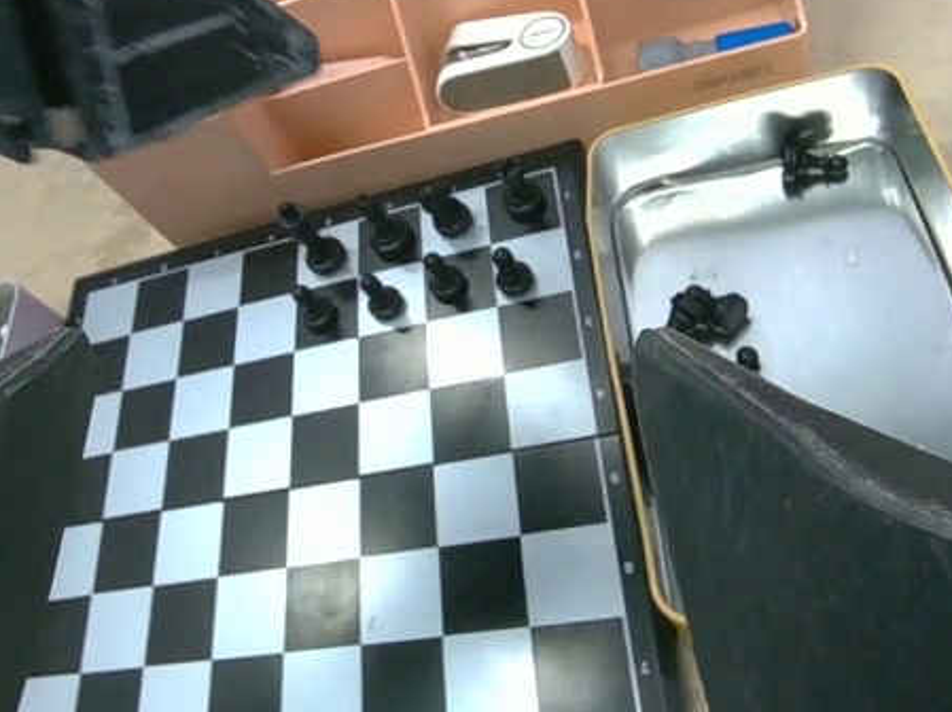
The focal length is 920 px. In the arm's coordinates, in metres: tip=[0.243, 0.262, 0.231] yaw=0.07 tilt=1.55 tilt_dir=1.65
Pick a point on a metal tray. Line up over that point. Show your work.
Metal tray: at (880, 333)
Spot straight below the gripper: (629, 645)
Offset right in the picture ≈ 0.104 m
Offset up in the picture ≈ 0.097 m
Picture right, in the arm's axes = (cos(yaw), sin(yaw)) = (cos(0.07), sin(0.07)) = (0.998, 0.070)
Picture up, in the arm's axes = (-sin(yaw), cos(yaw)) = (-0.070, 0.998)
Move = offset right × picture right + offset up × picture up = 0.104 × (0.998, 0.070) + 0.097 × (-0.070, 0.998) = (0.097, 0.104) m
Goal = tip + move = (0.243, 0.262) + (0.097, 0.104) = (0.340, 0.366) m
Distance to move = √(0.097² + 0.104²) = 0.142 m
Lined up before the move (within 0.02 m)? 0.142 ≥ 0.02, so no
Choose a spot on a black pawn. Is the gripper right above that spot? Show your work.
Black pawn: at (514, 272)
Spot straight below the gripper: (629, 645)
Offset right in the picture ≈ -0.021 m
Offset up in the picture ≈ 0.147 m
Picture right, in the arm's axes = (cos(yaw), sin(yaw)) = (cos(0.07), sin(0.07)) = (0.998, 0.070)
Picture up, in the arm's axes = (-sin(yaw), cos(yaw)) = (-0.070, 0.998)
Move = offset right × picture right + offset up × picture up = -0.021 × (0.998, 0.070) + 0.147 × (-0.070, 0.998) = (-0.031, 0.145) m
Goal = tip + move = (0.243, 0.262) + (-0.031, 0.145) = (0.212, 0.407) m
Distance to move = √((-0.031)² + 0.145²) = 0.148 m
Lined up (within 0.02 m)? 0.148 ≥ 0.02, so no
